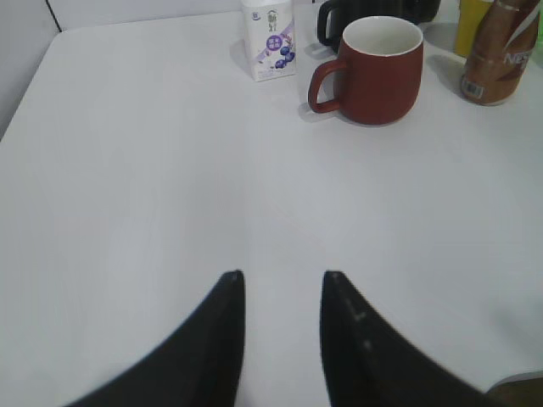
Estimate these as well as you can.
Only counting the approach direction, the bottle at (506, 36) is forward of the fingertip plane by 331 mm.
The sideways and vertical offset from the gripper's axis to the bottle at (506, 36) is 219 mm to the right and 68 mm up.
